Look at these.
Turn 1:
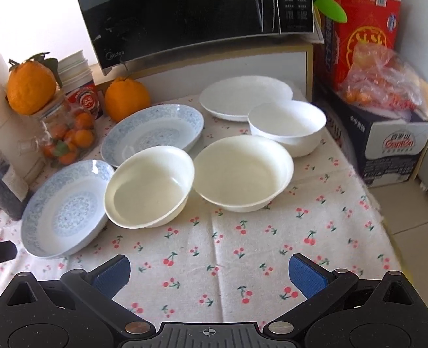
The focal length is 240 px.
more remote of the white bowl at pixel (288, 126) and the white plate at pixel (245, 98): The white plate
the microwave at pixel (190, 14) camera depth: 39.0 cm
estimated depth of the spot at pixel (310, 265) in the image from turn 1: 10.2 cm
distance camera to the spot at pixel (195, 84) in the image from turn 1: 52.6 cm
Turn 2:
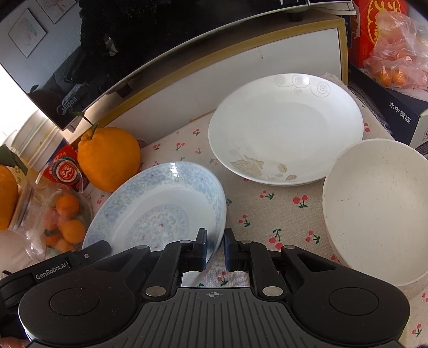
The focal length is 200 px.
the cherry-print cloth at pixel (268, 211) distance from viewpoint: 17.7 cm
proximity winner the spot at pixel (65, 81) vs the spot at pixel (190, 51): The spot at pixel (65, 81)
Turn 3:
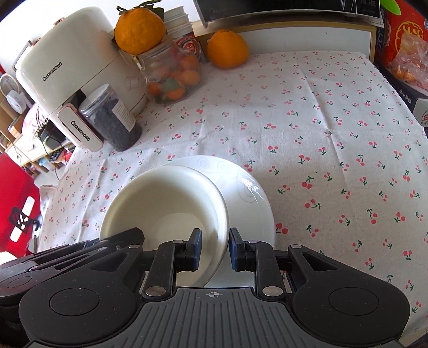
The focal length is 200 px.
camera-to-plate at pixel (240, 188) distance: 16.5 cm
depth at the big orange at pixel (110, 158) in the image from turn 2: 23.0 cm
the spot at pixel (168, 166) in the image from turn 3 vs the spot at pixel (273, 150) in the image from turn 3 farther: The spot at pixel (273, 150) in the image from turn 3
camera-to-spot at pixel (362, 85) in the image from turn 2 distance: 34.8 cm
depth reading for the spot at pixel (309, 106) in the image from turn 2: 22.0 cm
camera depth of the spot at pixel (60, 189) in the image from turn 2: 22.9 cm
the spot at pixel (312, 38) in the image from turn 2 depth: 21.5 cm
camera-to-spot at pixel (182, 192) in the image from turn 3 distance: 15.8 cm
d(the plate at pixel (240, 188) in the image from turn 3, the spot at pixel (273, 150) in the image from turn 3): 11.3 cm
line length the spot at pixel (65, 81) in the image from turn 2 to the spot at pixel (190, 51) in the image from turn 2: 18.3 cm
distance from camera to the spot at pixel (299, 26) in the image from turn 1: 40.7 cm
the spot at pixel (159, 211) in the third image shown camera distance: 17.3 cm
